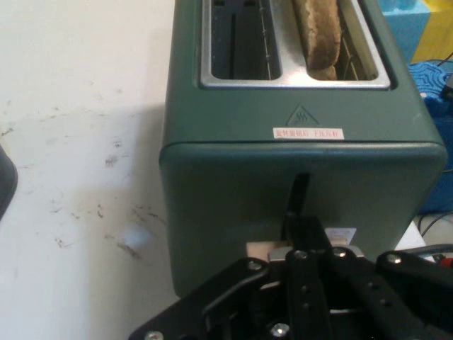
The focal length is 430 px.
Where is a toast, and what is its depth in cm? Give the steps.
Position in the image: (319, 35)
Edges: (300, 36), (340, 30)
Apparent span = √((340 − 300)² + (36 − 30)²) = 40 px
True span ≈ 2.0 cm
Distance = focal length × true span / apparent span = 430 × 2.0 / 40 = 21.5 cm
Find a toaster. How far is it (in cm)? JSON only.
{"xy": [233, 184], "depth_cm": 19.1}
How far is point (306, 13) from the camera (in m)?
0.206
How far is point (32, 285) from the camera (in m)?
0.304
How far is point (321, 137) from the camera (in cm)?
18.4
